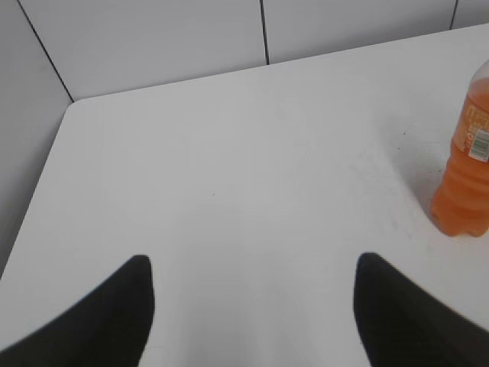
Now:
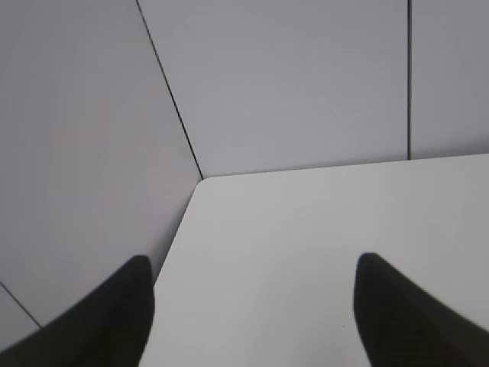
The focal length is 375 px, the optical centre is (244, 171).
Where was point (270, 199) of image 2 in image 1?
[145, 109]
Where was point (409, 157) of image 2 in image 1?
[268, 62]
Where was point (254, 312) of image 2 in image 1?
[139, 199]
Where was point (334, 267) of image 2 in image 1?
[208, 153]
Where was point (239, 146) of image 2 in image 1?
[107, 61]
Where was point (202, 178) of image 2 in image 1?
[72, 101]
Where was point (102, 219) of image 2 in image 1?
out of view
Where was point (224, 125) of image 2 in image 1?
[86, 37]
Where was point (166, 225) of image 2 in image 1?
[37, 144]
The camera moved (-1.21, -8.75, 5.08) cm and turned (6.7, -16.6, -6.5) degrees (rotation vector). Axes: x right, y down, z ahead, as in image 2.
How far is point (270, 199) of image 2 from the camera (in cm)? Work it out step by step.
Same point in image 1: (145, 109)
Lens distortion: small
Without the rotation = (145, 109) rotated by (-6.7, 16.6, 6.5) degrees = (261, 151)
Parallax in y = 151 − 199 = -48 px
Pixels from centre = 151 − 171 = -20 px
Depth = (focal length × move down − pixels from centre × move ahead) / parallax = (375 × (-8.75) − (-20) × 5.08) / (-48) = (-3281.25 − (-101.6)) / (-48) = -3179.65 / (-48) = 66.2 cm
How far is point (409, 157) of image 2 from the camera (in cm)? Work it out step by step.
Same point in image 1: (268, 62)
Lens distortion: small
Without the rotation = (268, 62) rotated by (-6.7, 16.6, 6.5) degrees = (391, 113)
Parallax in y = 113 − 157 = -44 px
Pixels from centre = 113 − 171 = -58 px
Depth = (focal length × move down − pixels from centre × move ahead) / parallax = (375 × (-8.75) − (-58) × 5.08) / (-44) = (-3281.25 − (-294.64)) / (-44) = -2986.61 / (-44) = 67.9 cm
